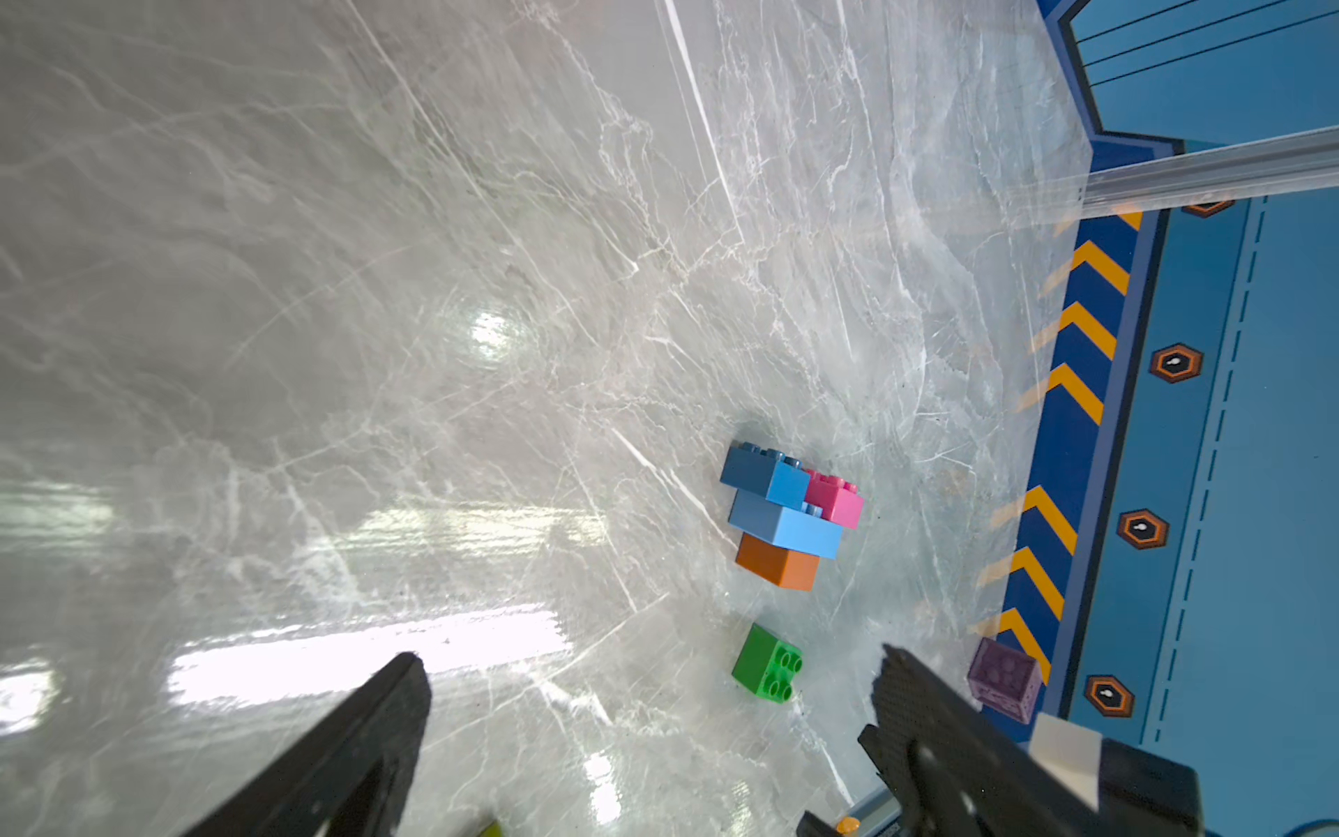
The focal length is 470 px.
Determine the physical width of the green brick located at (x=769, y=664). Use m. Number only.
0.036
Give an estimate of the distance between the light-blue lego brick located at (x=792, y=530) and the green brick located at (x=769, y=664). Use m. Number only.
0.084
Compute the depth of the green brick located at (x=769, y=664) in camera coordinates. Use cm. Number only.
27.2
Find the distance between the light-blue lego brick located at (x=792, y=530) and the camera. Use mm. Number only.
245
